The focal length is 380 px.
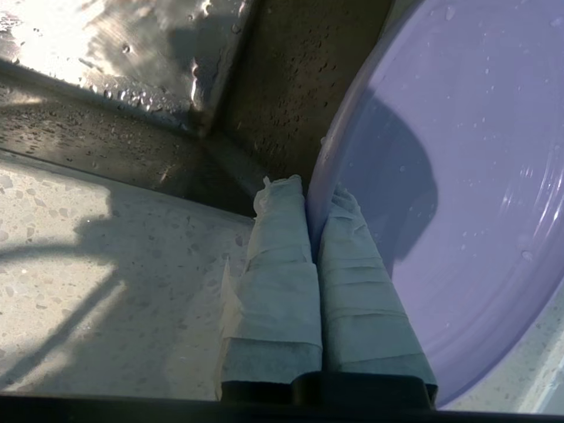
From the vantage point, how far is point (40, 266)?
0.489ft

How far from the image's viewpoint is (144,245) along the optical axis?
0.163 m

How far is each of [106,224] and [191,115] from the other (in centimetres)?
21.6

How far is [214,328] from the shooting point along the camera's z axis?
0.184 metres

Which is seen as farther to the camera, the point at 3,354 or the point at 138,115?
the point at 138,115

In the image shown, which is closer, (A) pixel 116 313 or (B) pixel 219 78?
(A) pixel 116 313

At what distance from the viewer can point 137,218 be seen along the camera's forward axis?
16.0 cm

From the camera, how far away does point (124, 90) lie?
331 millimetres

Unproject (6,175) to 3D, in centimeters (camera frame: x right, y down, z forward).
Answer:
(-10.3, -1.3, 13.8)

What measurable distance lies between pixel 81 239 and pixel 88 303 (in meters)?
0.028

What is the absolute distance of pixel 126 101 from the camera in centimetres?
33.4

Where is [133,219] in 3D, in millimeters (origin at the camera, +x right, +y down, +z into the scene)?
(-63, 3, 159)

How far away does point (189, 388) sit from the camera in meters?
0.187

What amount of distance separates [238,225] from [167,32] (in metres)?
0.236

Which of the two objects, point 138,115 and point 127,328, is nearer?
point 127,328

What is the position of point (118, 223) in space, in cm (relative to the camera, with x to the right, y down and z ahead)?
(-6.8, 0.5, 15.7)

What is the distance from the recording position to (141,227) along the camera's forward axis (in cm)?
16.1

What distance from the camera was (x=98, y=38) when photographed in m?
0.320

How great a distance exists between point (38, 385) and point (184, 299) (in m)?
0.069

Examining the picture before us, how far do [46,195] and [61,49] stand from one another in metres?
0.232

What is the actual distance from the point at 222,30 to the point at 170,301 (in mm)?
271
